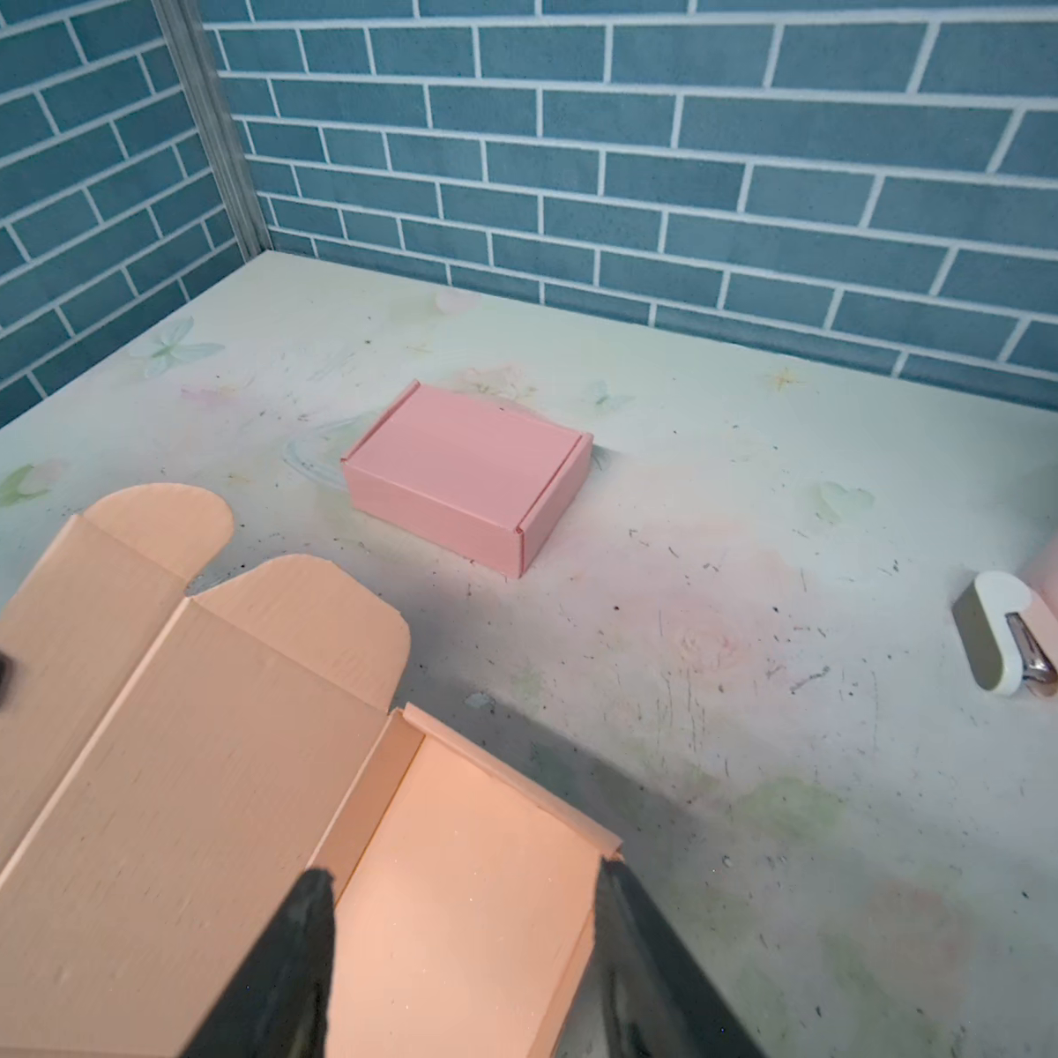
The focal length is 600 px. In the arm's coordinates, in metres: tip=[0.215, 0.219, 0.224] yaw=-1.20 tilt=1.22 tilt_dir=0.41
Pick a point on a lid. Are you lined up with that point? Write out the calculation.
Lid: at (143, 778)
Spot straight below the gripper: (513, 1054)
Offset right in the picture ≈ -0.111 m
Offset up in the picture ≈ 0.058 m
Picture right, in the arm's axes = (cos(yaw), sin(yaw)) = (cos(-1.20), sin(-1.20)) = (0.362, -0.932)
Picture up, in the arm's axes = (-sin(yaw), cos(yaw)) = (0.932, 0.362)
Move = offset right × picture right + offset up × picture up = -0.111 × (0.362, -0.932) + 0.058 × (0.932, 0.362) = (0.014, 0.124) m
New position = tip + move = (0.215, 0.219) + (0.014, 0.124) = (0.229, 0.343) m
Distance to move = √(0.014² + 0.124²) = 0.125 m
Lined up (within 0.02 m)? 0.125 ≥ 0.02, so no
